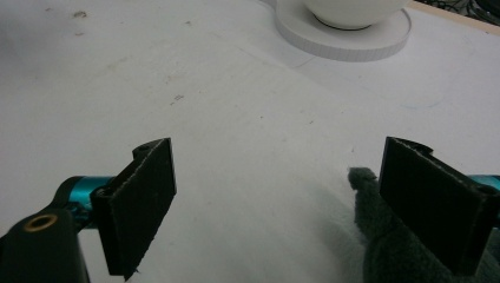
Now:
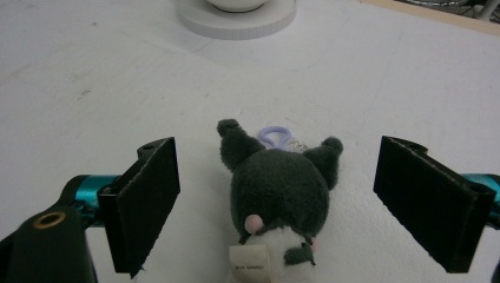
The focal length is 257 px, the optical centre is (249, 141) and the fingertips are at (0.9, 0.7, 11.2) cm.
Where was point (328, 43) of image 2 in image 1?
[451, 79]
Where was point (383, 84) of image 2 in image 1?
out of view
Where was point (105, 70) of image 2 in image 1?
[199, 75]
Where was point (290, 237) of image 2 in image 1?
out of view
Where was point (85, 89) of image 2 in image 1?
[178, 93]
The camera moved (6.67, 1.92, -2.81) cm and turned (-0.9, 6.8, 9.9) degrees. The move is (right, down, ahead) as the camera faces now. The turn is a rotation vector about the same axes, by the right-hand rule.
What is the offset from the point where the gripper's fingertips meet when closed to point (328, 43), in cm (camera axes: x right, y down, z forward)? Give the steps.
Match in image 1: (451, 79)
Lens distortion: small
Corrected for the turn = (451, 79) rotated by (0.9, -6.8, -9.9) degrees = (394, 51)
Parallax in x = 394 − 328 = 66 px
Pixels from centre = 394 − 249 = 145 px
Depth = (focal length × move right − pixels from centre × move ahead) ÷ parallax = (257 × 6.67 − 145 × (-2.81)) ÷ 66 = (1714.19 − (-407.45)) ÷ 66 = 2121.64 ÷ 66 = 32.1 cm
Right of the camera = (x − centre x) × depth ÷ focal length = (328 − 249) × 32.1 ÷ 257 = 9.9 cm
Down from the camera = (y − centre y) × depth ÷ focal length = (43 − 141) × 32.1 ÷ 257 = -12.2 cm
Offset = (right, down, depth) − fingertips = (9.9, -12.2, 32.1) − (0.9, 0.7, 11.2) = (9.0, -12.9, 20.9) cm
Between the fingers? no
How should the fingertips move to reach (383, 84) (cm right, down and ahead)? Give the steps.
Match in image 1: out of view, so can't triangulate
Depth ≈ 26.8 cm
Right of the camera = (x − centre x) × depth ÷ focal length = (383 − 249) × 26.8 ÷ 257 = 14.0 cm
Down from the camera = (y − centre y) × depth ÷ focal length = (84 − 141) × 26.8 ÷ 257 = -5.9 cm
Offset = (right, down, depth) − fingertips = (14.0, -5.9, 26.8) − (0.9, 0.7, 11.2) = (13.1, -6.6, 15.6) cm
Between the fingers? no
